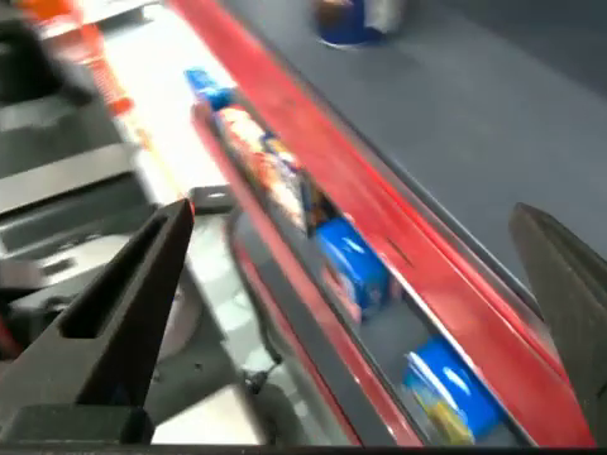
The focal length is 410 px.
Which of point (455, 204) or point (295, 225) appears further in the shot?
point (295, 225)

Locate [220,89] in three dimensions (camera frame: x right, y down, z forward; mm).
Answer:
(-162, -274, 825)

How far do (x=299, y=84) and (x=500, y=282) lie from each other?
7.35 inches

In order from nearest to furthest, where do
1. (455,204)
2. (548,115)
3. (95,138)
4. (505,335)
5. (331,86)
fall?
(505,335) → (455,204) → (548,115) → (331,86) → (95,138)

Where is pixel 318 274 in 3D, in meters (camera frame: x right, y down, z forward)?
(0.024, 0.076, 0.657)

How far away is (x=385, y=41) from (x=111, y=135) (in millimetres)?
349

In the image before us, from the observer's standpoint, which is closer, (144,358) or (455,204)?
(144,358)

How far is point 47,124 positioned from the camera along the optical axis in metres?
0.512

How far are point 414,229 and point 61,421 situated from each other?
18.6cm

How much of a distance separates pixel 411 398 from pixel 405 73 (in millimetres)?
432

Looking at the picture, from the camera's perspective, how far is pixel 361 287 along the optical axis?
0.517m

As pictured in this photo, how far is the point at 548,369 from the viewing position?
6.60 inches

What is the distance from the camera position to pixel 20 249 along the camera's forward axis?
0.424 m

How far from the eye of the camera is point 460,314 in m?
0.201

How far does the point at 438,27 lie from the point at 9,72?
18.81 inches

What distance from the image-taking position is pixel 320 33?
0.979 ft

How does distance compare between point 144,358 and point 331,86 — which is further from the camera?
point 331,86

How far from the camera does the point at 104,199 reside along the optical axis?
449 mm

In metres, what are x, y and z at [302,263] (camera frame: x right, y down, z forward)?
(0.000, 0.059, 0.677)

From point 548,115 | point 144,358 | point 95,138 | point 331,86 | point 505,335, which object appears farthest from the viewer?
point 95,138

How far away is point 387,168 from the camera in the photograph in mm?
235

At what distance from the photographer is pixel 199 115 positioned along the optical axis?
0.931m

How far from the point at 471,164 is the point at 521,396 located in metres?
0.121
